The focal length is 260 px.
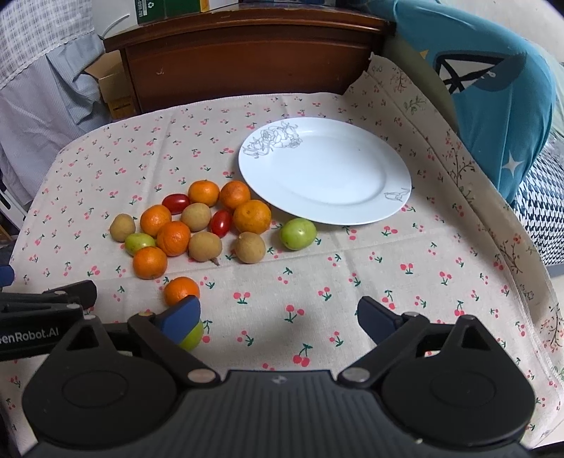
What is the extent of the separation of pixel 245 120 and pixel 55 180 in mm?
327

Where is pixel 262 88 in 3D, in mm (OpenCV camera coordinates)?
(-30, -268, 419)

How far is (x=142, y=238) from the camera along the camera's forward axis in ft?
0.729

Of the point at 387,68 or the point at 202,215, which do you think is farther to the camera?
the point at 387,68

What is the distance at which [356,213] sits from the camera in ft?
0.818

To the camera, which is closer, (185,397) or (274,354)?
(185,397)

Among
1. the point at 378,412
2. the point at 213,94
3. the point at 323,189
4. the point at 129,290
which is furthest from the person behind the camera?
the point at 213,94

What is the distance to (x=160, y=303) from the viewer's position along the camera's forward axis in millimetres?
205

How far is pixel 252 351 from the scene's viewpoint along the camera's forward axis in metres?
0.184

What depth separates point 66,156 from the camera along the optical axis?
0.337 m

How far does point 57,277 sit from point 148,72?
370 mm

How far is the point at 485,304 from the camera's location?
0.200 m

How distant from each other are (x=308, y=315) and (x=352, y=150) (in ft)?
0.740

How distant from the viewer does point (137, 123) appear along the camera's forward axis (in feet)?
1.229

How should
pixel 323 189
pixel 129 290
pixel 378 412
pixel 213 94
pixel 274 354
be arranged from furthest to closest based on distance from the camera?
pixel 213 94 > pixel 323 189 > pixel 129 290 > pixel 274 354 > pixel 378 412

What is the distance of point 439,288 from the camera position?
214 mm

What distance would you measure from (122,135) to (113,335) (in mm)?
406

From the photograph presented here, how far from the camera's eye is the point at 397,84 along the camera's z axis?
310mm

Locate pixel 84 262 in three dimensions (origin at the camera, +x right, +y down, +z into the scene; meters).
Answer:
(-0.210, 0.028, 0.226)

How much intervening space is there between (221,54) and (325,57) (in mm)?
178

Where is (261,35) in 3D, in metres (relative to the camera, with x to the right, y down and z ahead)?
(-0.029, -0.327, 0.332)

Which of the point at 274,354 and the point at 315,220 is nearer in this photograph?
the point at 274,354

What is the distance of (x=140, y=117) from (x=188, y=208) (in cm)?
28.4
